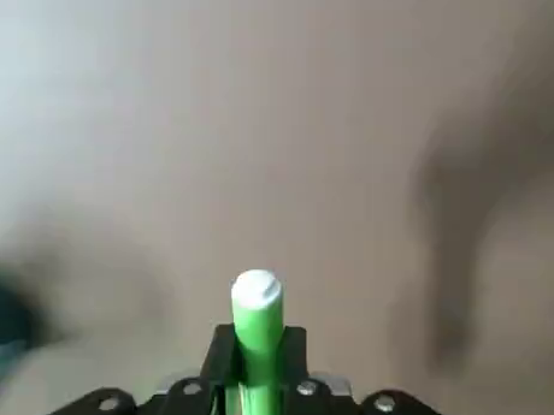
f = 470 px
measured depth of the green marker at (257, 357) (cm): 13.8
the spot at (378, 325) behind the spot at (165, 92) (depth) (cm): 5.6
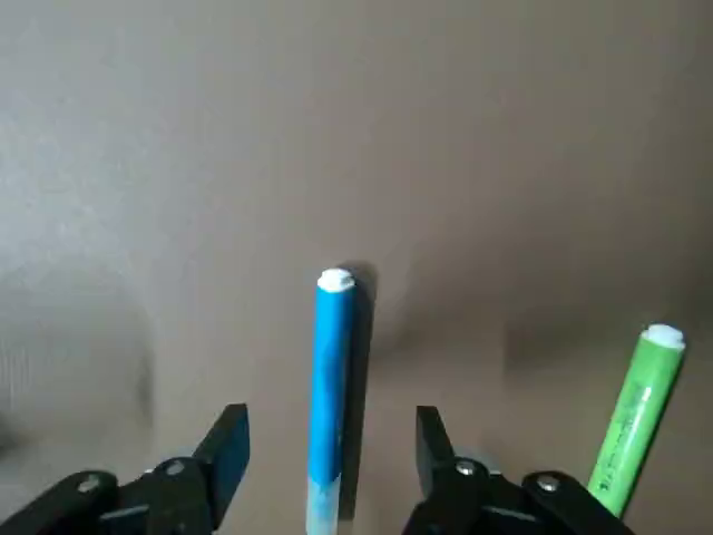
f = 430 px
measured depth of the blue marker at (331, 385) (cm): 18.3
